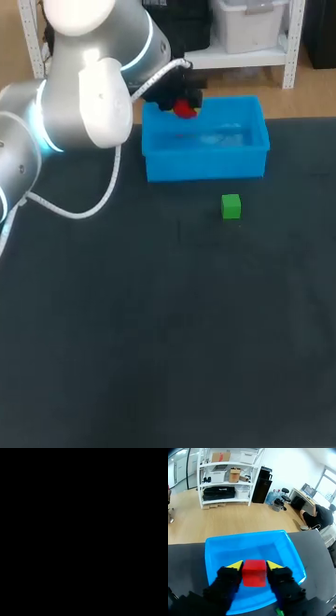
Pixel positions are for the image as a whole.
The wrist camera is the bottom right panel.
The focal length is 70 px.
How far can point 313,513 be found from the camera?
1.26 metres

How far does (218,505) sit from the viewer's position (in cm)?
140.4

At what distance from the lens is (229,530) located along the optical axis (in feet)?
3.76

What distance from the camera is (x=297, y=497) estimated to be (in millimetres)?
2039

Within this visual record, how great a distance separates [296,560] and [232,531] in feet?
3.52

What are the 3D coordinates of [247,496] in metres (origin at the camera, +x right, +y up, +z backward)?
(-0.102, 0.793, -1.510)

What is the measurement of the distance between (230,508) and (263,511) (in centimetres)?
77.4

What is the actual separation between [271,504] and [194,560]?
207.5 centimetres

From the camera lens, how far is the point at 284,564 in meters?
0.21

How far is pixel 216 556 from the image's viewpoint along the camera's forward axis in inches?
7.18

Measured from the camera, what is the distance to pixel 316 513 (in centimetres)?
118.0

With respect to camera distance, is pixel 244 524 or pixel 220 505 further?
pixel 220 505

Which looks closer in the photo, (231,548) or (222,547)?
(222,547)

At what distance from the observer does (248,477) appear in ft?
4.25

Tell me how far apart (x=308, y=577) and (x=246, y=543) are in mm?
298

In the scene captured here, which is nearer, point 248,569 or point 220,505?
point 248,569

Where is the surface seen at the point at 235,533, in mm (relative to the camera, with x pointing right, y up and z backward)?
(-265, -24, -1130)
